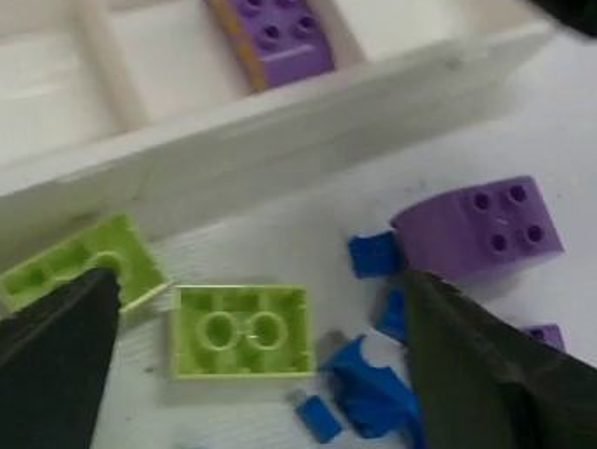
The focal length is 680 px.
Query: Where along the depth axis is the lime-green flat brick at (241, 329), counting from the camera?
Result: 23.4 cm
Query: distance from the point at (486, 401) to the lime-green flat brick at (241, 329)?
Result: 15.1 cm
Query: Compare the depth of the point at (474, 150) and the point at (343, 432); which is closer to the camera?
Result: The point at (343, 432)
